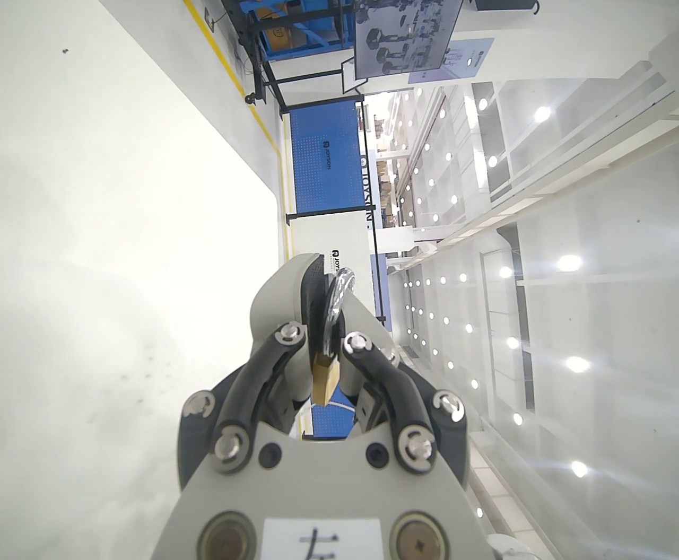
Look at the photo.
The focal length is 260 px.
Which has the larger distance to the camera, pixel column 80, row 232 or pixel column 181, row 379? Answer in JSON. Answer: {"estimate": "pixel column 181, row 379"}
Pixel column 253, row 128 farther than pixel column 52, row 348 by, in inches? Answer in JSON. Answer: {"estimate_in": 86.1}
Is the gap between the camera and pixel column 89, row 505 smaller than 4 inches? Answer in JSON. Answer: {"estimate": false}
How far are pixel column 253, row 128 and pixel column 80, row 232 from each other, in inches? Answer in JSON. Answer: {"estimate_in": 103.3}
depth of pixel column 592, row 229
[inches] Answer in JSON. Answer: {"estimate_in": 209.6}
